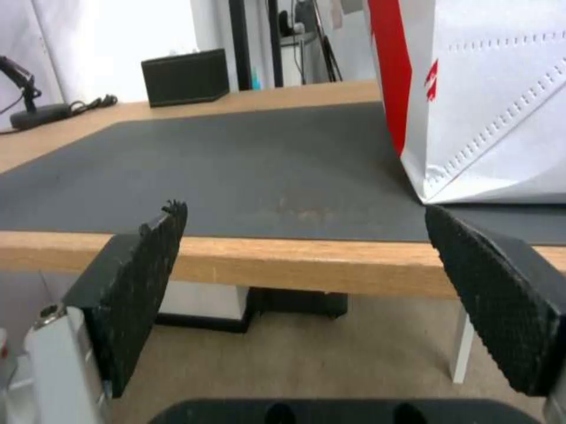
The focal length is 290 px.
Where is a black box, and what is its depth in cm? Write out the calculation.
Position in the image: (195, 77)
Edges: (145, 85), (227, 73)
Span in pixels = √((227 − 145)² + (85 − 73)²) = 83 px
Actual span ≈ 22.7 cm
Depth = focal length × actual span ÷ span in pixels = 290 × 22.7 ÷ 83 = 79.3 cm
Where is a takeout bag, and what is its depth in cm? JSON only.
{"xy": [472, 69], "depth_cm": 21.9}
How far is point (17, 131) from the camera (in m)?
0.786
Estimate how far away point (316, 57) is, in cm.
255.7
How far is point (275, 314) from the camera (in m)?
1.292
